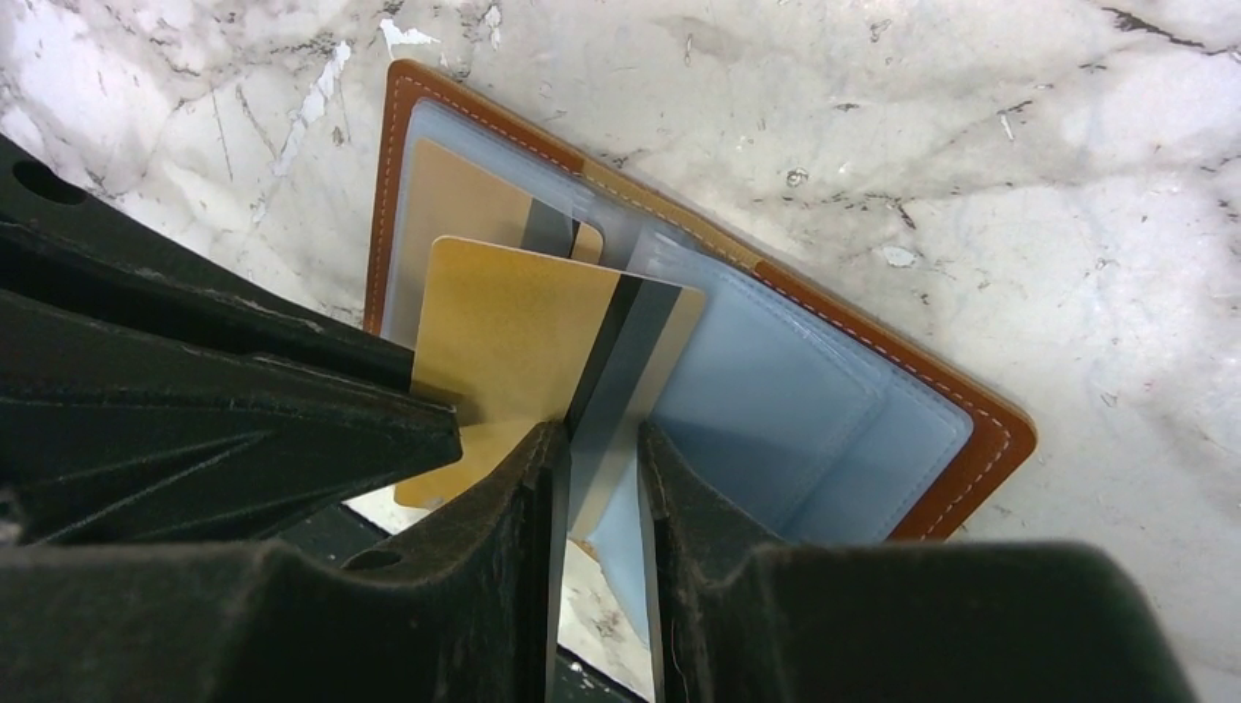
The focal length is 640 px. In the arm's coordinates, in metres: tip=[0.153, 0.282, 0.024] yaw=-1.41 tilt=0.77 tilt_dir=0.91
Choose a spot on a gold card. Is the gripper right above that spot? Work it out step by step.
Gold card: at (553, 336)
Spot straight below the gripper: (602, 435)
Offset right in the picture: about -0.004 m
Offset up in the picture: about 0.027 m
Picture right, in the arm's axes = (cos(yaw), sin(yaw)) = (cos(-1.41), sin(-1.41)) = (0.160, -0.987)
Picture up, in the arm's axes = (-sin(yaw), cos(yaw)) = (0.987, 0.160)
Move = offset right * picture right + offset up * picture up = -0.004 * (0.160, -0.987) + 0.027 * (0.987, 0.160) = (0.026, 0.008) m
New position = tip + move = (0.153, 0.282) + (0.026, 0.008) = (0.179, 0.290) m
Length of the move = sqrt(0.026^2 + 0.008^2) = 0.027 m
Lined up (within 0.02 m)? 0.027 >= 0.02, so no
